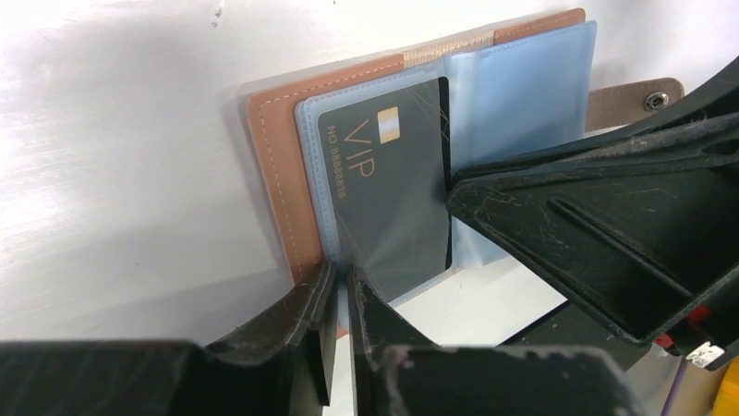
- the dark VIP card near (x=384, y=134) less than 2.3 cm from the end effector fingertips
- no
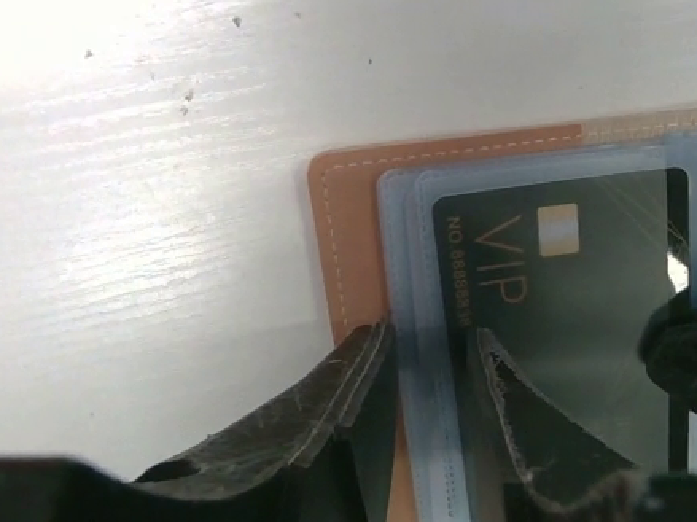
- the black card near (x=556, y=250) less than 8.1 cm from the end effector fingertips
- yes
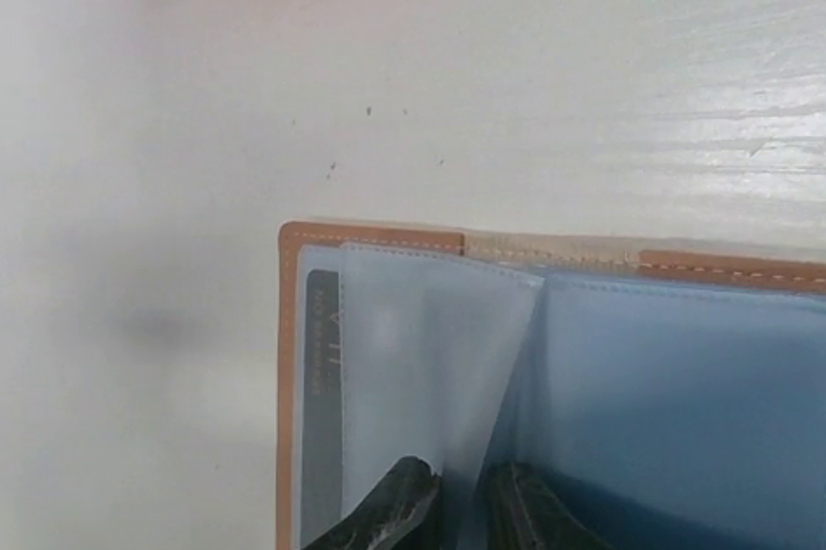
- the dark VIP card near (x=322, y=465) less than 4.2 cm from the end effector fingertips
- no
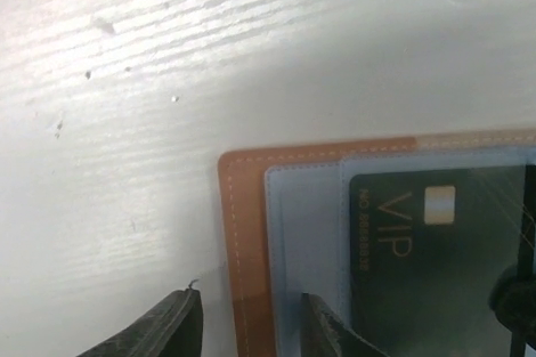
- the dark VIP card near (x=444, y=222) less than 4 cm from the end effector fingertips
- no
